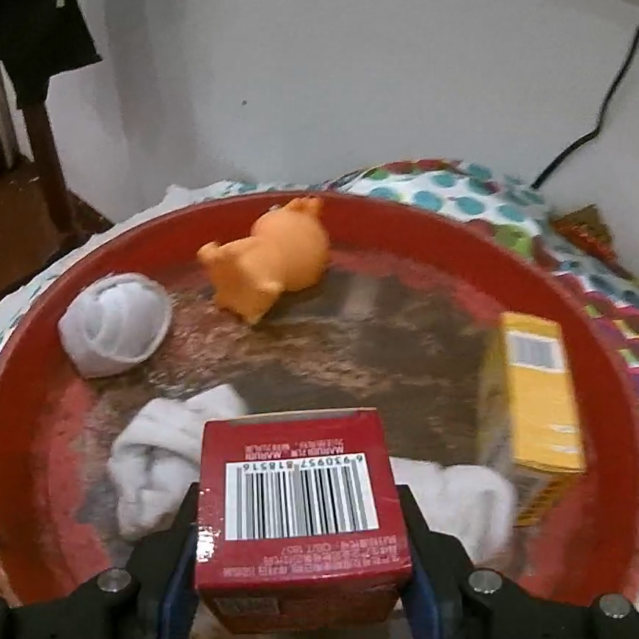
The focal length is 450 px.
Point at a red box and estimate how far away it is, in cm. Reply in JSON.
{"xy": [302, 512], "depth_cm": 9.1}
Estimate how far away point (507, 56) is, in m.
0.31
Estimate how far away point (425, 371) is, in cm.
25.8
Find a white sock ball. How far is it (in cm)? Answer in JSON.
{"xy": [115, 321], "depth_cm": 22.7}
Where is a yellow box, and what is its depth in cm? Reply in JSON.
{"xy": [537, 402], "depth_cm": 17.3}
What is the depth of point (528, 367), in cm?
18.7
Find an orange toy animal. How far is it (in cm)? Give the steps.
Pixel: (265, 255)
Edge pixels: (252, 223), (290, 293)
Apparent size = √((290 - 252)² + (293 - 223)²) = 80 px
True size ≈ 5.3 cm
Depth = focal length × true size / apparent size = 450 × 5.3 / 80 = 29.8 cm
